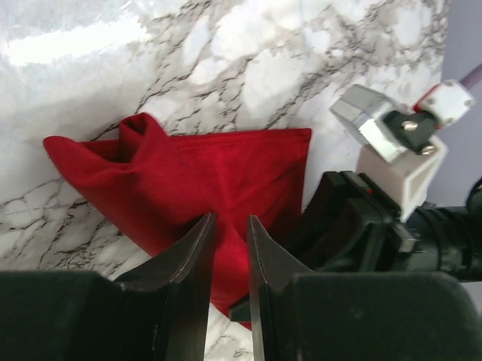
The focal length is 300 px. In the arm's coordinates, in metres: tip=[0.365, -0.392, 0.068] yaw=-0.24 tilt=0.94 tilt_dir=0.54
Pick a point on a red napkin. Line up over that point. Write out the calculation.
Red napkin: pixel (151, 180)
Where the gripper would land: (182, 201)
Gap right in the image ≈ -0.035 m
Gap up in the image ≈ 0.025 m
Image right, in the arm's axes = (cos(yaw), sin(yaw)) = (cos(-0.24), sin(-0.24)) = (0.971, -0.238)
Image up, in the arm's axes = (-sin(yaw), cos(yaw)) = (0.238, 0.971)
Move = gap right × image right + gap up × image up = -0.035 × (0.971, -0.238) + 0.025 × (0.238, 0.971) = (-0.028, 0.033) m
New position = tip + move = (0.365, -0.392) + (-0.028, 0.033) = (0.337, -0.359) m
Distance to move = √((-0.028)² + 0.033²) = 0.043 m
Lined up before moving (within 0.02 m)? 0.043 ≥ 0.02, so no
